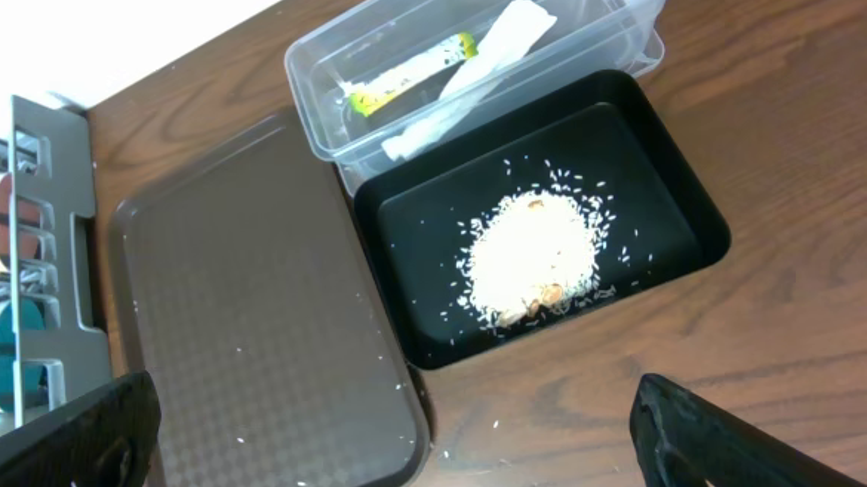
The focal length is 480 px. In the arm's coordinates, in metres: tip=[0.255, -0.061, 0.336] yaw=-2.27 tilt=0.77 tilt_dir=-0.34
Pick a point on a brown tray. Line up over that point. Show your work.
Brown tray: at (260, 336)
Where the gripper would land: (520, 385)
Offset right in the image ≈ -0.257 m
Offset up in the image ≈ 0.045 m
Image right, in the arm's axes = (cos(yaw), sin(yaw)) = (cos(-2.27), sin(-2.27)) = (-0.644, -0.765)
Image up, in the arm's axes = (-sin(yaw), cos(yaw)) = (0.765, -0.644)
Move = offset right · image right + offset up · image up = -0.257 · (-0.644, -0.765) + 0.045 · (0.765, -0.644) = (0.200, 0.168) m
Goal = tip + move = (0.255, -0.061) + (0.200, 0.168) = (0.455, 0.107) m
Length of the move = √(0.200² + 0.168²) = 0.261 m
Lined up before moving (within 0.02 m)? 0.261 ≥ 0.02, so no
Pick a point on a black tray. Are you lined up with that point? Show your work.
Black tray: at (592, 129)
Where the gripper would land: (520, 385)
Offset right in the image ≈ 0.080 m
Offset up in the image ≈ 0.227 m
Image right, in the arm's axes = (cos(yaw), sin(yaw)) = (cos(-2.27), sin(-2.27)) = (-0.644, -0.765)
Image up, in the arm's axes = (-sin(yaw), cos(yaw)) = (0.765, -0.644)
Move = offset right · image right + offset up · image up = 0.080 · (-0.644, -0.765) + 0.227 · (0.765, -0.644) = (0.122, -0.207) m
Goal = tip + move = (0.255, -0.061) + (0.122, -0.207) = (0.377, -0.268) m
Length of the move = √(0.122² + (-0.207)²) = 0.240 m
Lined up (within 0.02 m)? 0.240 ≥ 0.02, so no
